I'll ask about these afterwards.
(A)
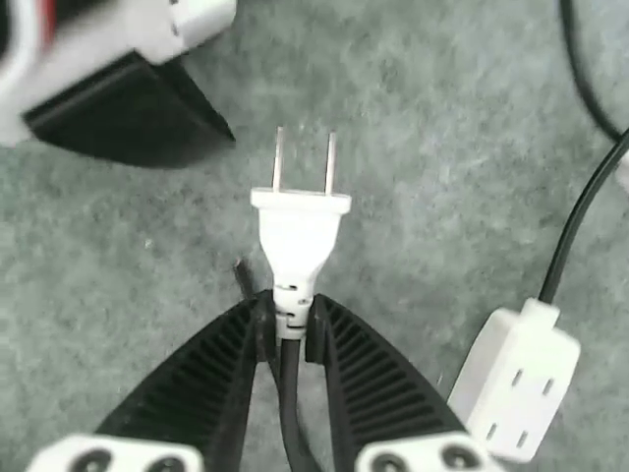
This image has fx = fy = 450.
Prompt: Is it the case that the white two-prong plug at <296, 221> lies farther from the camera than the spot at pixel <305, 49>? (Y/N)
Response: N.

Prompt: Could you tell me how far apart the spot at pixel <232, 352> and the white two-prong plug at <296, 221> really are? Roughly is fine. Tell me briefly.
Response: About 4 cm, straight-line.

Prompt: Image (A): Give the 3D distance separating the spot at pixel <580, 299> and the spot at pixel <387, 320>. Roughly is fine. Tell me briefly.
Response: Somewhere around 8 cm.

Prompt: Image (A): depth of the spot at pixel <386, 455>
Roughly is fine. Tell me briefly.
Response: The spot at pixel <386, 455> sits about 7 cm away.

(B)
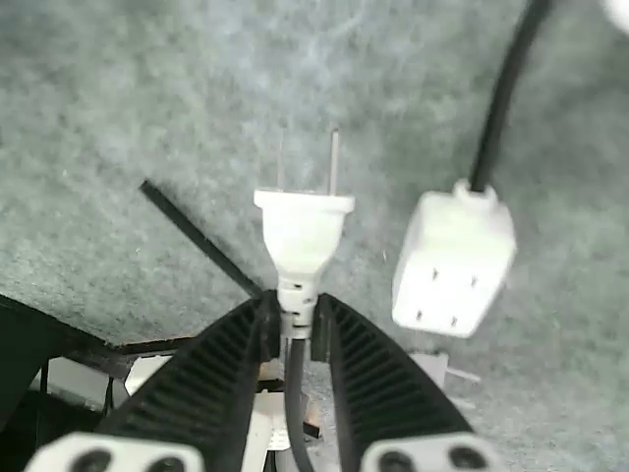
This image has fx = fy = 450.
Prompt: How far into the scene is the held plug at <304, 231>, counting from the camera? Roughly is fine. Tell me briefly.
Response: The held plug at <304, 231> sits about 11 cm away.

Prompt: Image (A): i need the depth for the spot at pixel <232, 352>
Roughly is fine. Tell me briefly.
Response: Looks like 10 cm.

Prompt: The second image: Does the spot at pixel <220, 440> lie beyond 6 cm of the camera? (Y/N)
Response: Y.

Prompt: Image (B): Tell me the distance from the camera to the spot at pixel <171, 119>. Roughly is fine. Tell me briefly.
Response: Roughly 14 cm.

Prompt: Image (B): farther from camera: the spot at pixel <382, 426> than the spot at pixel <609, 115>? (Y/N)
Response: N.

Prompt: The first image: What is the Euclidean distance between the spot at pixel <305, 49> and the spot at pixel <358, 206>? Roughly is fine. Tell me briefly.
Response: That's roughly 6 cm.

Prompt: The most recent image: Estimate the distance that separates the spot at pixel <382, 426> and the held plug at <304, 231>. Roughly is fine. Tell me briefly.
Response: 5 cm

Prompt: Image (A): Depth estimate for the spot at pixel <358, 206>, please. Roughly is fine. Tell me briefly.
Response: Depth: 16 cm.

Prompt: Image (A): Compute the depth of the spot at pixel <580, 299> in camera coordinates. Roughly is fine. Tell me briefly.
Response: Roughly 17 cm from the viewpoint.

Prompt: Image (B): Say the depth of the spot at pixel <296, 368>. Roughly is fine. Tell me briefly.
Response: The depth is 13 cm.

